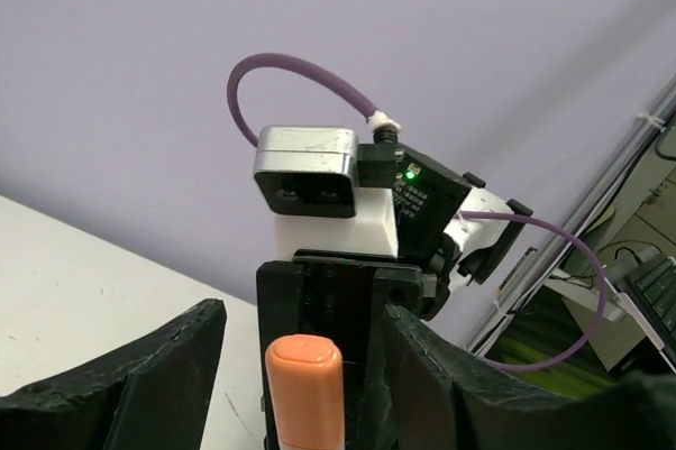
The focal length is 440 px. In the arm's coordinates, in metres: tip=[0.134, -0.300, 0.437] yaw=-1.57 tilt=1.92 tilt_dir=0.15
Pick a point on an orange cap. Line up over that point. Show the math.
Orange cap: pixel (304, 374)
Going straight down, the gripper lands: below the image
Error right in the image ≈ 0.005 m
Error up in the image ≈ -0.022 m (measured parallel to the ground, though from here the point appears above the landing spot)
Image right, in the arm's axes = (cos(yaw), sin(yaw)) = (cos(-1.57), sin(-1.57)) = (0.001, -1.000)
Image up, in the arm's axes = (-sin(yaw), cos(yaw)) = (1.000, 0.001)
Move = error right × image right + error up × image up = 0.005 × (0.001, -1.000) + (-0.022) × (1.000, 0.001) = (-0.022, -0.005) m
New position = tip + move = (0.134, -0.300) + (-0.022, -0.005) = (0.112, -0.305) m
Length of the move = √((-0.022)² + (-0.005)²) = 0.023 m
Lined up before the move (within 0.02 m)? 0.023 ≥ 0.02, so no
